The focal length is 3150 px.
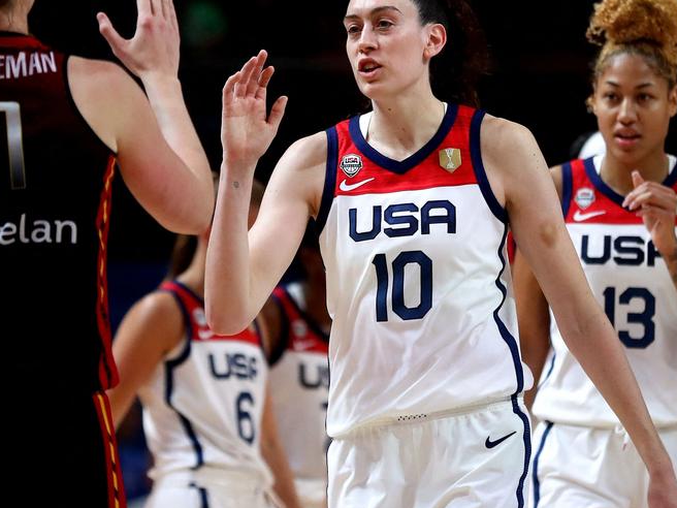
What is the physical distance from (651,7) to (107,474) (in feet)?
14.4

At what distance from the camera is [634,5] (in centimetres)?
1111

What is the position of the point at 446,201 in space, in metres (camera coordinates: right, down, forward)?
(0.29, -0.14, 8.41)

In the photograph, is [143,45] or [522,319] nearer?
[143,45]

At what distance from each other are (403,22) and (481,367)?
3.41 feet

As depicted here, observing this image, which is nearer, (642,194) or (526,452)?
(526,452)

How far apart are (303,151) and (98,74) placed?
4.97 feet

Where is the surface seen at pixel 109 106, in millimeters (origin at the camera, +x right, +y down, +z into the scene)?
(-531, -341, 7311)

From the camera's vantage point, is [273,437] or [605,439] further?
[273,437]

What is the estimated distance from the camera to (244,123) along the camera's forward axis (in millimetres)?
7799

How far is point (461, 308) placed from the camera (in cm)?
825

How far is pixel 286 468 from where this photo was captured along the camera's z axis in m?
13.7

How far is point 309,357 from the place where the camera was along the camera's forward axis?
15.1 meters

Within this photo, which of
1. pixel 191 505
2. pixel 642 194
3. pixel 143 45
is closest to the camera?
pixel 143 45

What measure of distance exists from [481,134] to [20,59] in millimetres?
1734

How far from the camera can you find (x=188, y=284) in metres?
12.7

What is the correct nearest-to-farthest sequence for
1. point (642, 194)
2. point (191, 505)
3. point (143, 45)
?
point (143, 45)
point (642, 194)
point (191, 505)

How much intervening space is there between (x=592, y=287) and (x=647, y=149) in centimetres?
52

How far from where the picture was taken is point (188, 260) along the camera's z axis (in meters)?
13.2

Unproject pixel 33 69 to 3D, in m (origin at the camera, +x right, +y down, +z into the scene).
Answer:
(-0.71, -0.43, 7.29)

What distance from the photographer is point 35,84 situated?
7275 mm

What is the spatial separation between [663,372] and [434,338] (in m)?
2.53

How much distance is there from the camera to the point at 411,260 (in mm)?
8331
